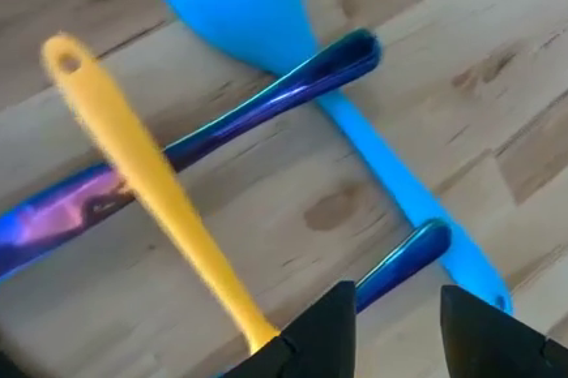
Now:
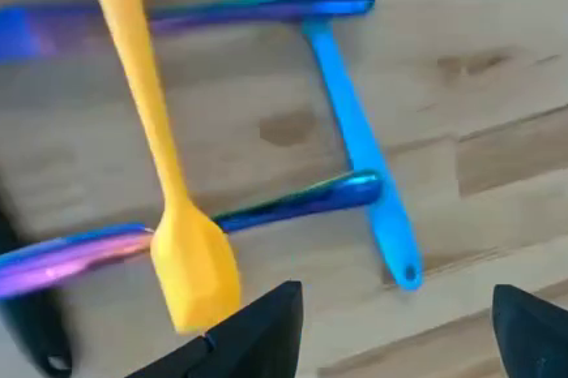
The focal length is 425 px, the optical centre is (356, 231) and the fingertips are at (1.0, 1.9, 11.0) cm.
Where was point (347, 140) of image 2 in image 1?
[396, 195]
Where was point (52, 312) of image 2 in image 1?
out of view
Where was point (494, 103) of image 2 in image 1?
[517, 102]
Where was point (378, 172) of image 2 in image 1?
[439, 218]
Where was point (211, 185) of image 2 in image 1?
[280, 295]
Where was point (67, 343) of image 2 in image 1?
out of view
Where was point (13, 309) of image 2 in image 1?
out of view
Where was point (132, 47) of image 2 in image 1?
[158, 190]
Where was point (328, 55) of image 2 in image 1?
[349, 120]
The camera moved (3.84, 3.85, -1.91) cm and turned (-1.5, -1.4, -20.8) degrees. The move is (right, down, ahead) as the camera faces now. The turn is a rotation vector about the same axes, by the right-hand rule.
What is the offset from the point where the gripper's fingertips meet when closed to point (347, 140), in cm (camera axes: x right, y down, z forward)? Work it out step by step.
In image 1: (396, 195)
Lens distortion: small
Without the rotation = (396, 195) rotated by (1.5, 1.4, 20.8) degrees = (419, 202)
Disparity in x = 419 - 347 = 72 px
Pixels from centre = 419 - 356 = 63 px
Depth = (focal length * move right - pixels from centre * move ahead) / disparity = (425 * 3.84 - 63 * (-1.91)) / 72 = (1632 - (-120.33)) / 72 = 1752.33 / 72 = 24.3 cm
Right of the camera = (x - centre x) * depth / focal length = (347 - 356) * 24.3 / 425 = -0.5 cm
Down from the camera = (y - centre y) * depth / focal length = (140 - 231) * 24.3 / 425 = -5.2 cm
From the fingertips = (right, down, depth) - fingertips = (-0.5, -5.2, 24.3) - (1.0, 1.9, 11.0) = (-1.5, -7.1, 13.3) cm
If I closed now, would that point be between the fingertips? no
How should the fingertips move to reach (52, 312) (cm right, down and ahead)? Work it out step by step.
In image 1: out of view, so can't triangulate
Estimated depth ~ 22.0 cm
Right of the camera ~ -16.0 cm
Down from the camera ~ 4.3 cm
From the fingertips = (right, down, depth) - fingertips = (-16.0, 4.3, 22.0) - (1.0, 1.9, 11.0) = (-17.0, 2.4, 11.0) cm
If I closed now, would that point be between the fingertips? no
